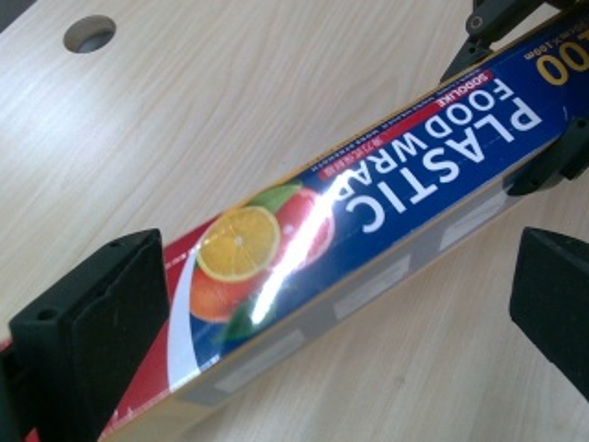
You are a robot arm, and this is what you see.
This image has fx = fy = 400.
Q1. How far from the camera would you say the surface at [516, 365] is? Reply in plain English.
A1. From where the picture was taken, the surface at [516, 365] is about 21.9 centimeters away.

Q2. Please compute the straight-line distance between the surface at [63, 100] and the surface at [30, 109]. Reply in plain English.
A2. A straight line from the surface at [63, 100] to the surface at [30, 109] would be 2.7 centimeters long.

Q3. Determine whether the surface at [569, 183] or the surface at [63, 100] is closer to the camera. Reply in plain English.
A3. When the surface at [569, 183] and the surface at [63, 100] are compared by distance to the camera, the closer is the surface at [569, 183].

